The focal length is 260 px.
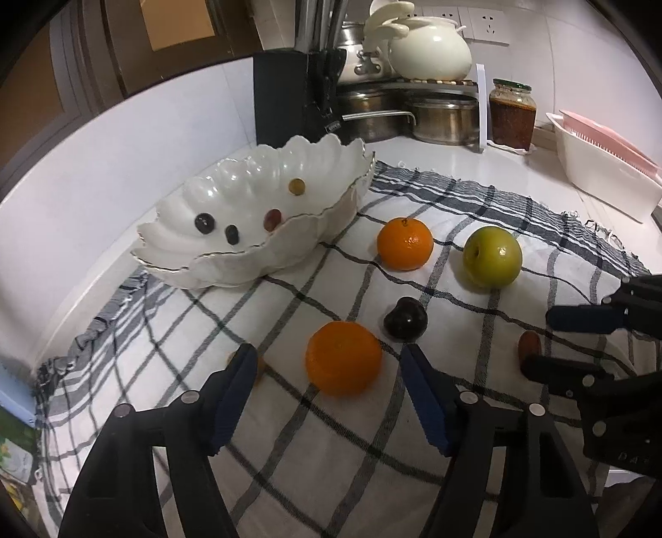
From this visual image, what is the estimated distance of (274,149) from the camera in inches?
13.85

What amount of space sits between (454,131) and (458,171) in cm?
14.0

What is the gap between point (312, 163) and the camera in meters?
0.331

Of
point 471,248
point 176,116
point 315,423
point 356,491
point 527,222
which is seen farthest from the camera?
point 176,116

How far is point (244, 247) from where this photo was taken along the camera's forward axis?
268 mm

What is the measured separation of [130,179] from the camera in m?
0.275

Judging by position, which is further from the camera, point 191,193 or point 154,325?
point 191,193

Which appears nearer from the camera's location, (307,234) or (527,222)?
(307,234)

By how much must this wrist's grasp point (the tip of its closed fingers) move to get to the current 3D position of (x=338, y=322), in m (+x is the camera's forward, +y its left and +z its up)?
(0.018, -0.006, 0.011)

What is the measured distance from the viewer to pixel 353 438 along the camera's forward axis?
12.5 centimetres

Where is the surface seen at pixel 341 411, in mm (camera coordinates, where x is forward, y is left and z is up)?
(138, -8, -77)

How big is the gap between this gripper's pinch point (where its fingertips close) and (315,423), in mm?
51

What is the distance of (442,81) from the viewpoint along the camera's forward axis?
30.2cm

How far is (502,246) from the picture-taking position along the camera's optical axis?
14.6 cm

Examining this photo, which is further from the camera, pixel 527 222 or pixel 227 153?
pixel 227 153

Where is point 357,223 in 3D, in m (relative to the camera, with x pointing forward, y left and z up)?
(0.264, -0.031, 0.062)

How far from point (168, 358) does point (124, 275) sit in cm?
20.6

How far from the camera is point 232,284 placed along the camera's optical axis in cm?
20.5

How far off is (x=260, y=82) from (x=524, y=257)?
0.425 m

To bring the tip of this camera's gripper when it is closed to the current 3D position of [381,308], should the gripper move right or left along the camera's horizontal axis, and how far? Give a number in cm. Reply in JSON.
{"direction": "right", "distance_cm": 4.0}

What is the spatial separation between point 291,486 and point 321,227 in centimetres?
17.7

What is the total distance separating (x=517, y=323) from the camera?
14.5 centimetres

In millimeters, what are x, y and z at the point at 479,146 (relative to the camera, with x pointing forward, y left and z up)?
(344, -267, 238)

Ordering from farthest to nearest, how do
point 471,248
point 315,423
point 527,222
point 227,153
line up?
point 227,153 > point 527,222 > point 471,248 > point 315,423

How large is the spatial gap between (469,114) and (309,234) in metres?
0.426

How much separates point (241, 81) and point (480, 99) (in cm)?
43.8

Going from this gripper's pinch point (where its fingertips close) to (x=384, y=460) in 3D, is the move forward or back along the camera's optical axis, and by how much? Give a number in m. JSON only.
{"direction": "back", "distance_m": 0.019}
